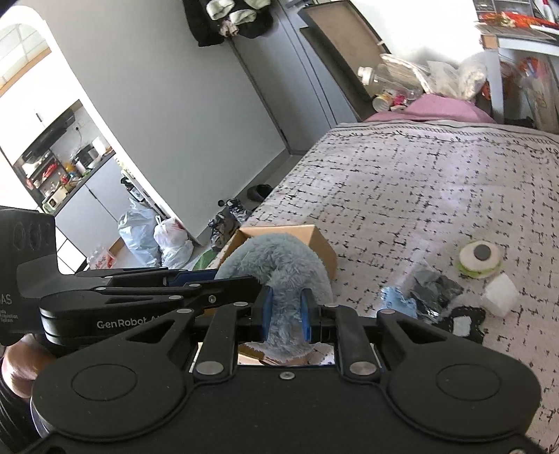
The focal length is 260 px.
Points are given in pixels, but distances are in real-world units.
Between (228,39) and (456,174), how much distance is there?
160.8 centimetres

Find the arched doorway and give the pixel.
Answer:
[31, 79]

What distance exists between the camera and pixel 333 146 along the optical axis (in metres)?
0.69

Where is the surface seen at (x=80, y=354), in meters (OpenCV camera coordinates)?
(-0.056, 0.034, 0.048)

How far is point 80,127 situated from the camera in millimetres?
2030

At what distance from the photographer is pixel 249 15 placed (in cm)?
95.0

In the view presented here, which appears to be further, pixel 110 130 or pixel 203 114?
pixel 203 114

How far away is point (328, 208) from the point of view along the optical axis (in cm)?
53.4

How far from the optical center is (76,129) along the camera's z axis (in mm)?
2002

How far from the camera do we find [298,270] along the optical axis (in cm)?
14.6

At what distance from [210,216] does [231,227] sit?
180mm

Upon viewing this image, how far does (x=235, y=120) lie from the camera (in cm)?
155.3

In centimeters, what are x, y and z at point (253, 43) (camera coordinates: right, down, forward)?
(-20.6, -113.4, 127.7)

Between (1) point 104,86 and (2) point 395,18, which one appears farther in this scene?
(1) point 104,86

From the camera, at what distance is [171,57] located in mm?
1128

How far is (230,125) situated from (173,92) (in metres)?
0.44

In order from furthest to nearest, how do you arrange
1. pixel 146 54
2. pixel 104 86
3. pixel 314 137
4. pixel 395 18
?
pixel 314 137
pixel 146 54
pixel 104 86
pixel 395 18

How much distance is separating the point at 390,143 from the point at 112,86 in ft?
4.37
